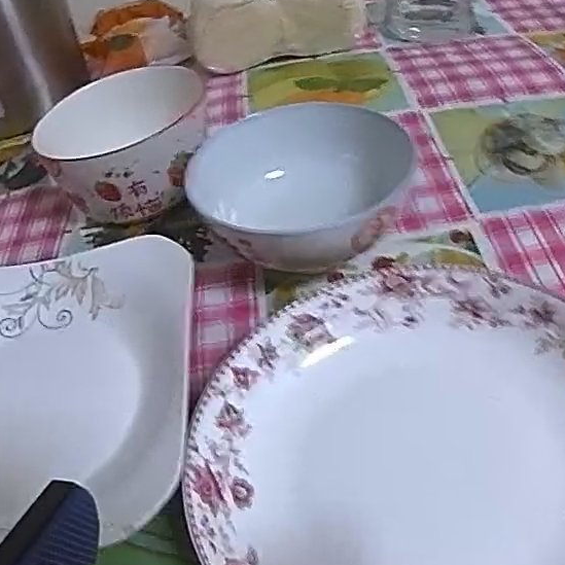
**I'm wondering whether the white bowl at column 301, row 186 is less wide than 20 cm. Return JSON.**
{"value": true}

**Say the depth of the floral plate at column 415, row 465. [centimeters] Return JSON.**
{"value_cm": 23.7}

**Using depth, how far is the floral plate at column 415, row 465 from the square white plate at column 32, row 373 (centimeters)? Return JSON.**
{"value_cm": 19.1}

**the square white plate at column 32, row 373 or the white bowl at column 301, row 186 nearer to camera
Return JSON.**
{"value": "square white plate"}

